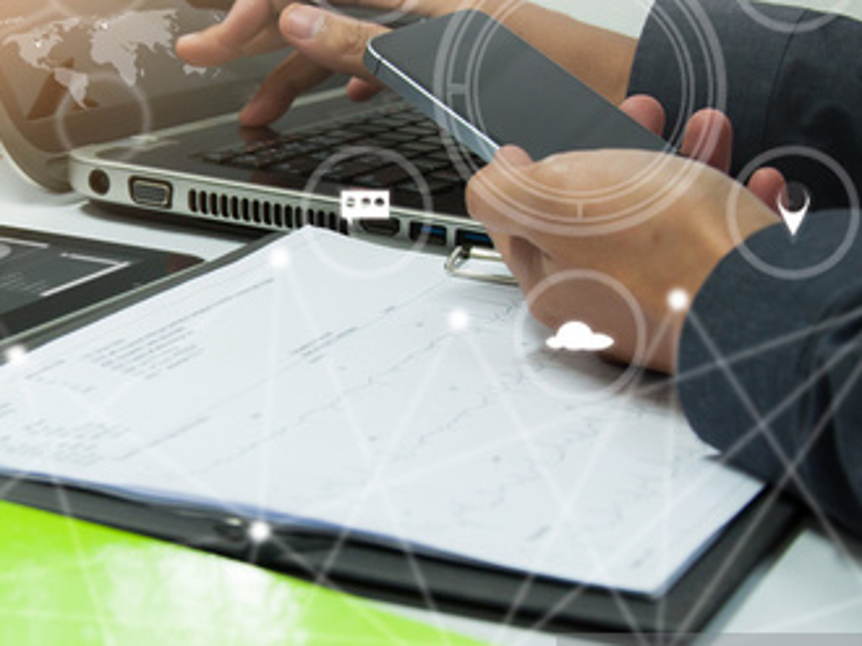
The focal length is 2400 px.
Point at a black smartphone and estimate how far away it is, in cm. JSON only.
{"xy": [497, 90], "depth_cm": 82.0}
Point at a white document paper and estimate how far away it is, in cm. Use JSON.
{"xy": [351, 419], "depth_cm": 69.4}
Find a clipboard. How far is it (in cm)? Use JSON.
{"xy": [348, 550], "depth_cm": 62.8}
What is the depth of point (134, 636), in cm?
58.1
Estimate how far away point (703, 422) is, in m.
0.68
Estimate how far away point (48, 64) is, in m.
1.00
